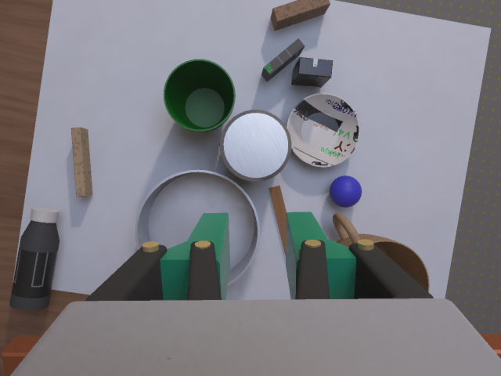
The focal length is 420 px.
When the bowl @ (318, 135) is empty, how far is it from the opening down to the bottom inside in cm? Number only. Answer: 2
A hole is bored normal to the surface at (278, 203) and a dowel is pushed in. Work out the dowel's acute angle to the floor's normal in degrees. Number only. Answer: 1
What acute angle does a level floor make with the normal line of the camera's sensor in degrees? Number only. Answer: 87
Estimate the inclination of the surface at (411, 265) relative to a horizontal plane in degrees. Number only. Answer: 87
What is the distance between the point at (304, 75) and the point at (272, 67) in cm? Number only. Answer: 4
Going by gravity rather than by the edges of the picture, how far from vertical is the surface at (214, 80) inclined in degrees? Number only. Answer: 10
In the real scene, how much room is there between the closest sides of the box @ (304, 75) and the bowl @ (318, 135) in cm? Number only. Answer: 1
